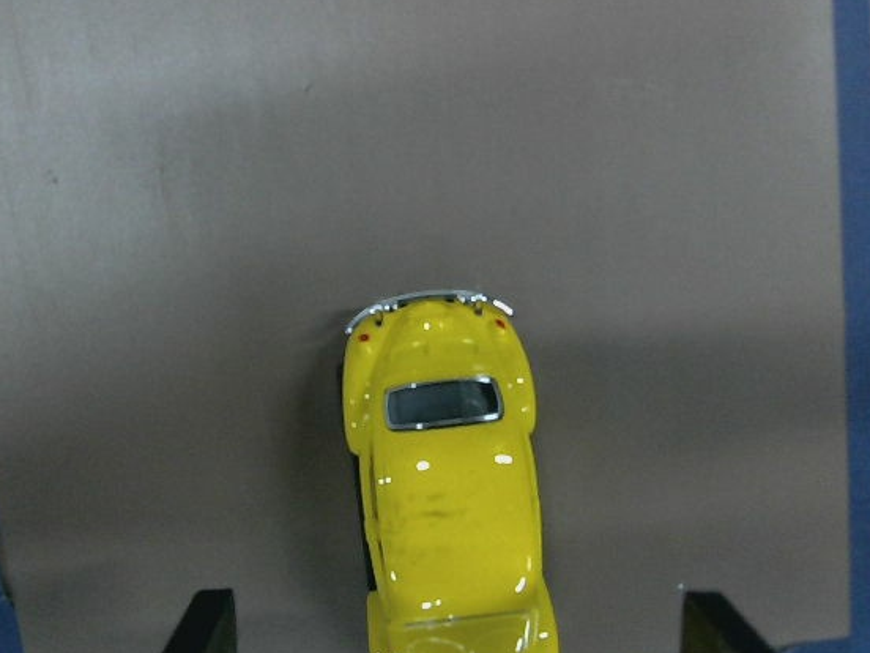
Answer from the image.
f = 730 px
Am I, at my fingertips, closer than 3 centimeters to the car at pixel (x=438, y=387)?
no
